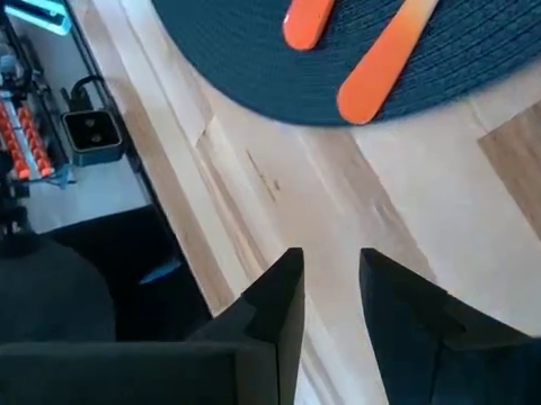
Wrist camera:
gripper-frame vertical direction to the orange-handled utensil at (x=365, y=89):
up
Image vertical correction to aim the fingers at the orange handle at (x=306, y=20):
up
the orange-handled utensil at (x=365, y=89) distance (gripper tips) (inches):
3
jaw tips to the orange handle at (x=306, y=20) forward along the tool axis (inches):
4
